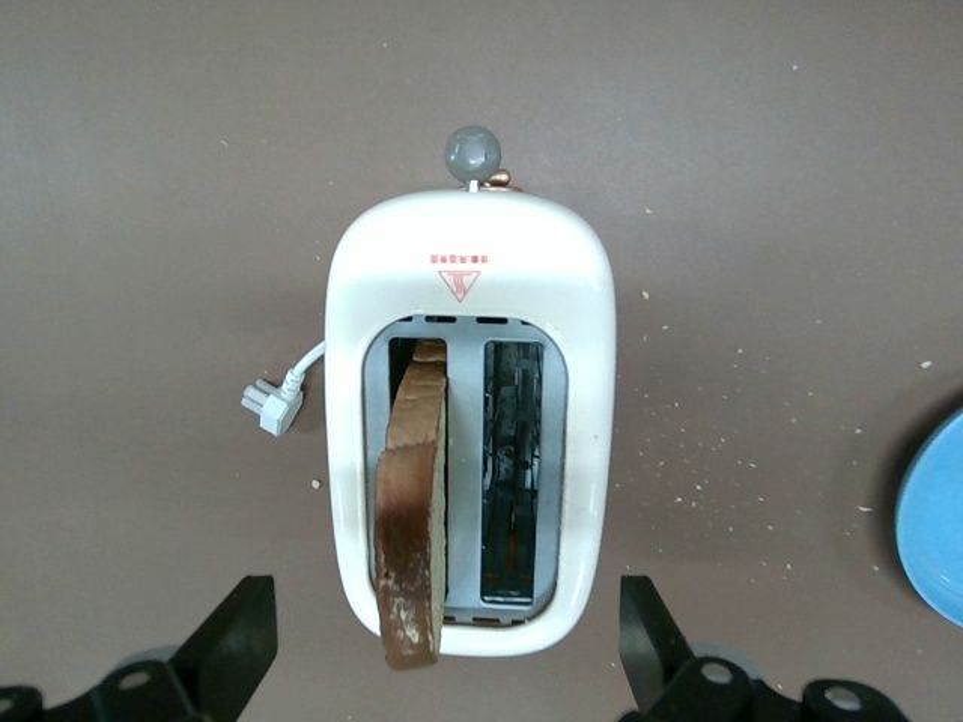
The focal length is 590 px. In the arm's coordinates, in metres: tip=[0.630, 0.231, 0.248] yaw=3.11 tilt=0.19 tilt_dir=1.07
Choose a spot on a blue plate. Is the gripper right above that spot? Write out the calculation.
Blue plate: pixel (930, 495)
Going straight down, the gripper lands at: (483, 447)
Error right in the picture ≈ 0.298 m
Error up in the picture ≈ -0.094 m
Picture right, in the arm's axes = (cos(yaw), sin(yaw)) = (cos(3.11), sin(3.11)) = (-1.000, 0.032)
Picture up, in the arm's axes = (-sin(yaw), cos(yaw)) = (-0.032, -1.000)
Move = error right * picture right + error up * picture up = 0.298 * (-1.000, 0.032) + (-0.094) * (-0.032, -1.000) = (-0.295, 0.104) m
New position = tip + move = (0.630, 0.231) + (-0.295, 0.104) = (0.335, 0.335) m
Distance to move = sqrt((-0.295)^2 + 0.104^2) = 0.313 m
Lined up (within 0.02 m)? 0.313 >= 0.02, so no
